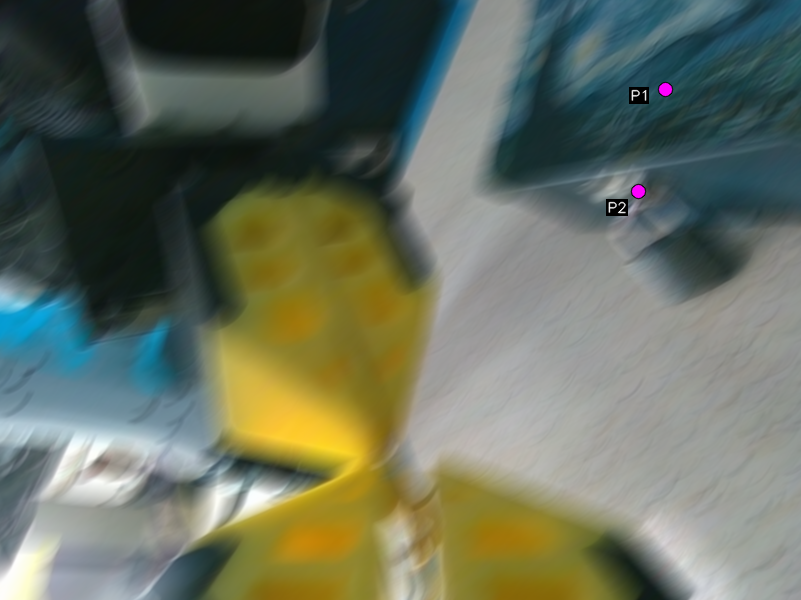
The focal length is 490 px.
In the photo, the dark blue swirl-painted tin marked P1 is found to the right of the gripper.
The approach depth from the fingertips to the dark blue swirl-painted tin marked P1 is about 0.123 meters.
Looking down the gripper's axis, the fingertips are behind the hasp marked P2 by 0.139 meters.
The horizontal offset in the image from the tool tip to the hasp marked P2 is 0.098 meters right.
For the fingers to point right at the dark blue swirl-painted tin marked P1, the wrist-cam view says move up.
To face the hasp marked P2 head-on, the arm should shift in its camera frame up.
